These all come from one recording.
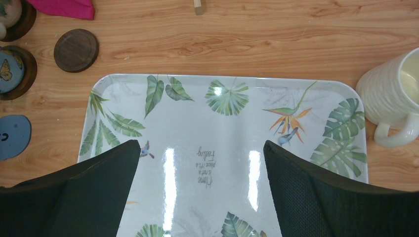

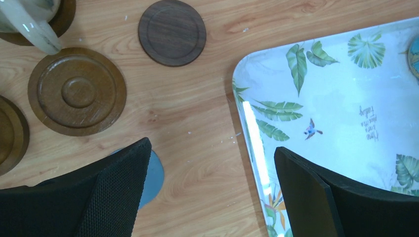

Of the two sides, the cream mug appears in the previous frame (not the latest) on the right.
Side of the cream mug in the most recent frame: left.
